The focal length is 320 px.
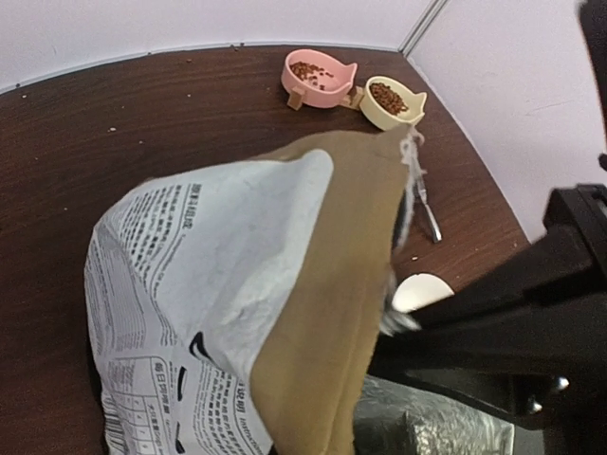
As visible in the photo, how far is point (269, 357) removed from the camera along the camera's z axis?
82mm

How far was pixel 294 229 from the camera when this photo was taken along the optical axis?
4.07 inches

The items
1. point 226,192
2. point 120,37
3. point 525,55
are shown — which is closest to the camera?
point 226,192

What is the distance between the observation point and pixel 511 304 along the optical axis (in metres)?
0.080

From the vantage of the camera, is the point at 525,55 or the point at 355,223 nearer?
the point at 355,223

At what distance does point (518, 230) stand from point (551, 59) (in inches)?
16.06

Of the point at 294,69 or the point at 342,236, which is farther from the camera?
the point at 294,69

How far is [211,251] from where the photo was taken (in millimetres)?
115

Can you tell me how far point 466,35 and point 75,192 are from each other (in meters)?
0.908

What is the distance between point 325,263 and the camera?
0.095 meters

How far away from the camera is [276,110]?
0.513 meters

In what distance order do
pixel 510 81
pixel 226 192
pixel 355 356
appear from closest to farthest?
pixel 355 356 < pixel 226 192 < pixel 510 81

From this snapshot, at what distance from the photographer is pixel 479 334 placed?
77mm

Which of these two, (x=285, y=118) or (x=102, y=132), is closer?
(x=102, y=132)

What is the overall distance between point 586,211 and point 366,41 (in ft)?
2.735

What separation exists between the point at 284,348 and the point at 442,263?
1.558 ft

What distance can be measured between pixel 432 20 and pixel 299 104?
0.554 meters

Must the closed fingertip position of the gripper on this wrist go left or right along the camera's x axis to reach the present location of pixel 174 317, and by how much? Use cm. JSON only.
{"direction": "left", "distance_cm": 5.3}

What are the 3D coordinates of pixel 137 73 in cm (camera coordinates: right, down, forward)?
(-30.3, -28.5, 45.0)

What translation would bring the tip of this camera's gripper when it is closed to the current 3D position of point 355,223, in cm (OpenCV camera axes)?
(1.2, -5.7, 0.5)

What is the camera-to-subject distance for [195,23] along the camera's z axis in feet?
1.616

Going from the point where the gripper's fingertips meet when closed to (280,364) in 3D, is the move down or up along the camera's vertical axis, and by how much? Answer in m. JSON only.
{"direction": "up", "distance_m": 0.019}

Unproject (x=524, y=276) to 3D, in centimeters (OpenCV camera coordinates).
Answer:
(6.3, 1.2, 8.0)

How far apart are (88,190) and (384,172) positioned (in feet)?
1.333

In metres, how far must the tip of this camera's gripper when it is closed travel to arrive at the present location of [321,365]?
0.026

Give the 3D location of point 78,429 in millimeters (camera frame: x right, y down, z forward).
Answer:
(-254, 209, 239)

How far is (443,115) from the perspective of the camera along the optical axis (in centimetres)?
70.5
